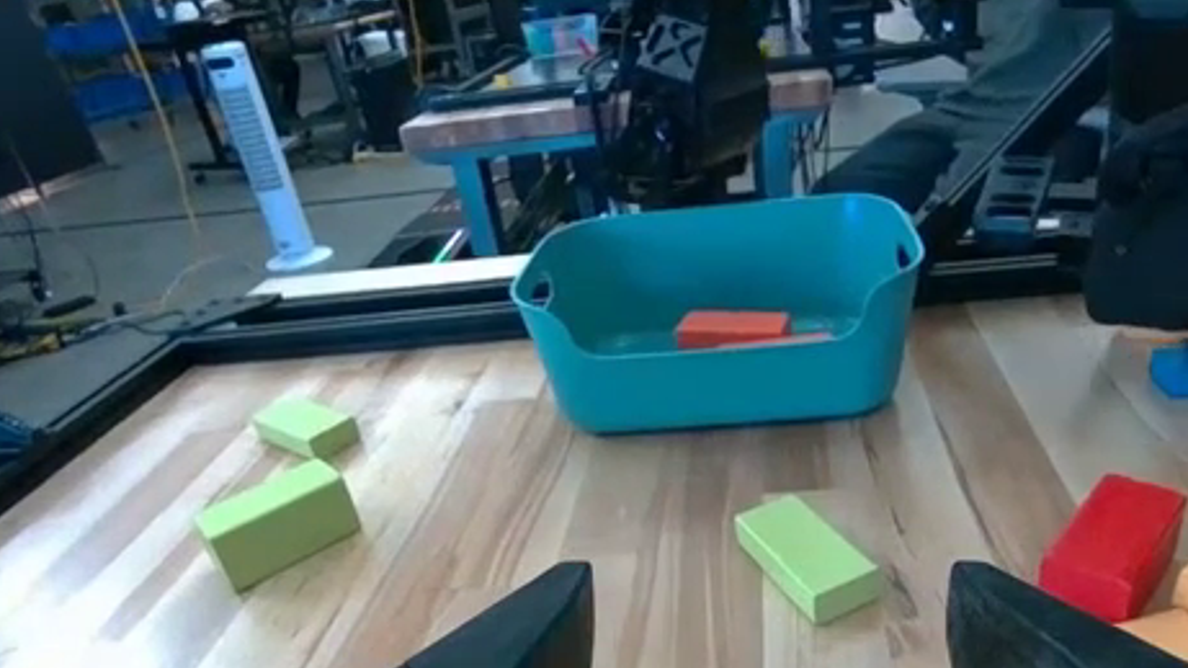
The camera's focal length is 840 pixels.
To centre the painted blocks by trimming the frame, which side should I trim, right or left?
A: right B: left
B
If you resized a life-size image of the painted blocks to match the actual dimensions of the teal bin near <715, 388>, would you be enlarging it?
A: yes B: no
A
Which direction, right or left, would you tug the painted blocks to get it nearer the middle of the image?
A: right B: left
B
If a list named the teal bin near <715, 388> as the bulky one and the painted blocks as the compact one, would the list contain an error?
A: yes B: no
B
